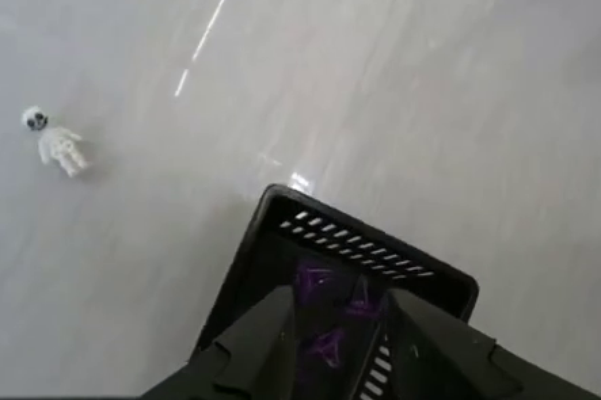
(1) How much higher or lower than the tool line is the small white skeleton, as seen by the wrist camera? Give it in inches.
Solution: 0.9 inches up
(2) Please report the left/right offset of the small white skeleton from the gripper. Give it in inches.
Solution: 4.8 inches to the left
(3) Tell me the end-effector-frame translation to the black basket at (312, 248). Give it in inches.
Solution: 0.2 inches to the left, 1.3 inches down, 4.8 inches forward
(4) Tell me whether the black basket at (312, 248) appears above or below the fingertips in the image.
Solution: Above
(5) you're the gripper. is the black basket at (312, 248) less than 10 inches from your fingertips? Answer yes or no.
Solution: Yes
